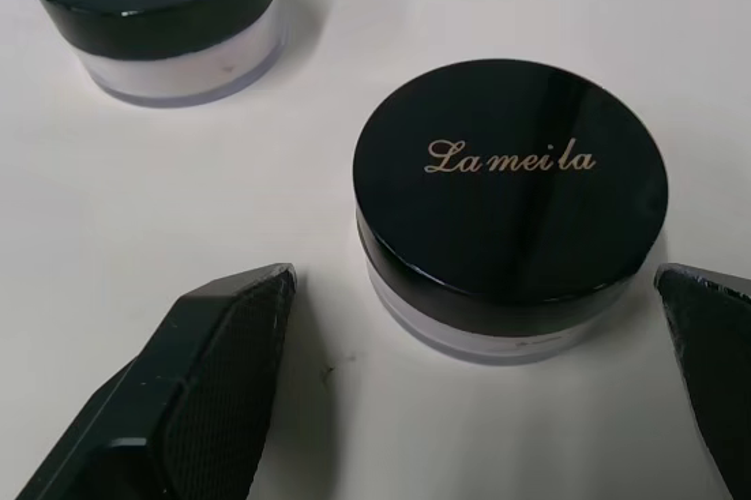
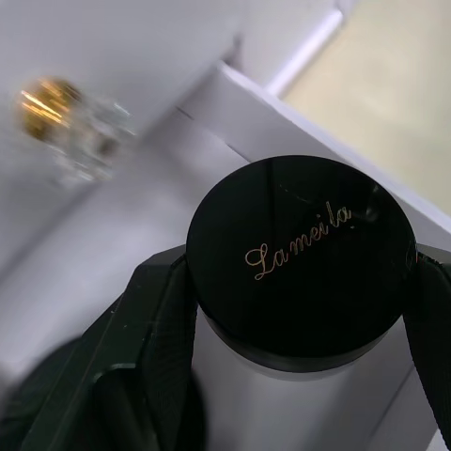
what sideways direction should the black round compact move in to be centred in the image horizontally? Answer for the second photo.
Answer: left
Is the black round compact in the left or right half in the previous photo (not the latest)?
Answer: right
